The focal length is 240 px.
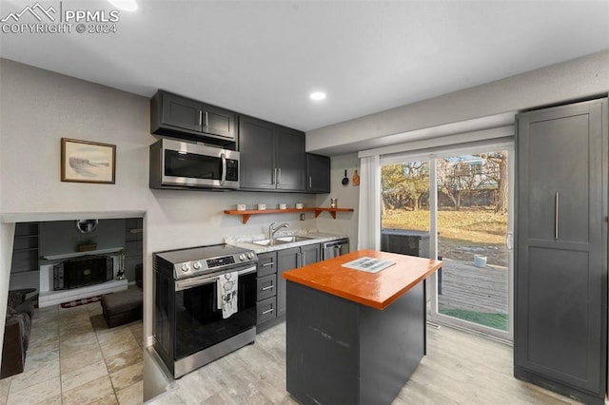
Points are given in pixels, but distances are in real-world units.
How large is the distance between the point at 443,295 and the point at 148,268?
11.0ft

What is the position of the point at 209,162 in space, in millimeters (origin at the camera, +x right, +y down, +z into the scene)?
(-990, -423, 2555)

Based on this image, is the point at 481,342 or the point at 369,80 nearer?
the point at 369,80

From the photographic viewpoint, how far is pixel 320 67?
1.91m

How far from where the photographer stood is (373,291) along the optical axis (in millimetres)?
1447

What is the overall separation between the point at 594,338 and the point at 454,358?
0.98 meters

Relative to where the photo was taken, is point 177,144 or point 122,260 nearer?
point 177,144

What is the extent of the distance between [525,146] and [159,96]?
3.20 metres

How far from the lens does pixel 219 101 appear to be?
99.9 inches

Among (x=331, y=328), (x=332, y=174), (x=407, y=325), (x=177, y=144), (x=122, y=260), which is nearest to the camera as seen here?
(x=331, y=328)

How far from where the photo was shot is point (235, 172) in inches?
108

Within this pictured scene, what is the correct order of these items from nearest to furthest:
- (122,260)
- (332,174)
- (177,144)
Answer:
(177,144) < (332,174) < (122,260)

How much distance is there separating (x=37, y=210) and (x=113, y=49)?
4.50 feet

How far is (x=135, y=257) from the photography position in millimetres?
5070

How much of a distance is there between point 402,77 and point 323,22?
955 millimetres

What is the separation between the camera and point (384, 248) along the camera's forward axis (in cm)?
347

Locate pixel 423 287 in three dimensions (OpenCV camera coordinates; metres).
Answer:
(1.09, 0.78, 2.23)

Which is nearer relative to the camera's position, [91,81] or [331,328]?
[331,328]

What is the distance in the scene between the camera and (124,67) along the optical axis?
1.90m

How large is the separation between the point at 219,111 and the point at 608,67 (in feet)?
10.5

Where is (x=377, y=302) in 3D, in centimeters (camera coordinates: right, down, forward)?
(38, 53, 129)

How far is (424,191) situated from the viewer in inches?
123

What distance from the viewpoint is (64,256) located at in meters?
4.29
